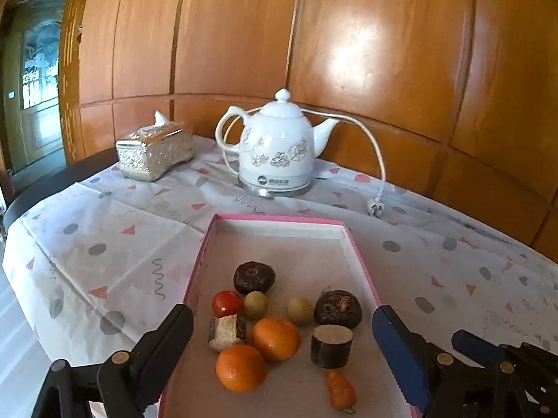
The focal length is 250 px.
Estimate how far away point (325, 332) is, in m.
0.193
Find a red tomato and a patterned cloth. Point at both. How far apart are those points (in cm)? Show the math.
Red tomato: pixel (227, 304), depth: about 21.5 cm
Patterned cloth: pixel (85, 246), depth: about 27.9 cm
Gap across the image: about 24.8 cm
Depth gap = 27.9 - 21.5 = 6.4 cm
Straight-line distance = sqrt(gap across the image^2 + depth gap^2) = sqrt(24.8^2 + 6.4^2) = 25.6 cm
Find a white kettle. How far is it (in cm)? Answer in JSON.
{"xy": [277, 146], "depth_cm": 40.3}
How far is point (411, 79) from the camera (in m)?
0.390
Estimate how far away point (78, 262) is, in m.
0.250
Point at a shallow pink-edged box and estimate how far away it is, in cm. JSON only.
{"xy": [281, 224], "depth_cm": 34.2}
